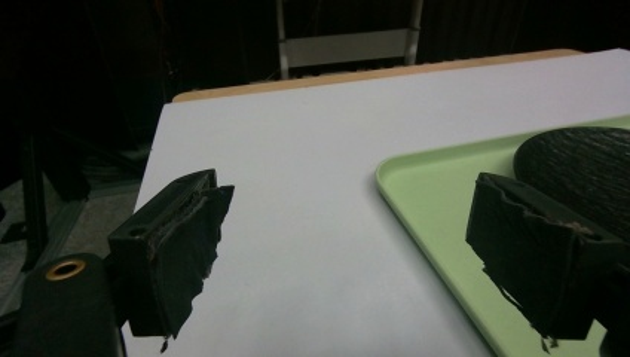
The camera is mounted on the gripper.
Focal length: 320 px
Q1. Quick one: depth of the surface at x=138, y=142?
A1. ~147.9 centimeters.

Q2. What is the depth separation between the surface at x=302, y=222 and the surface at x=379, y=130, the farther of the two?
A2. ~11.6 centimeters.

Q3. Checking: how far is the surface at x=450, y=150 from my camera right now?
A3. ~30.0 centimeters.

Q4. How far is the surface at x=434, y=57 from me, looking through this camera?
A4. ~204.4 centimeters.

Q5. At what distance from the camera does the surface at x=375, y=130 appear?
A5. ~36.2 centimeters.

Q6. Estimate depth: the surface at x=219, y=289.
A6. ~20.3 centimeters.

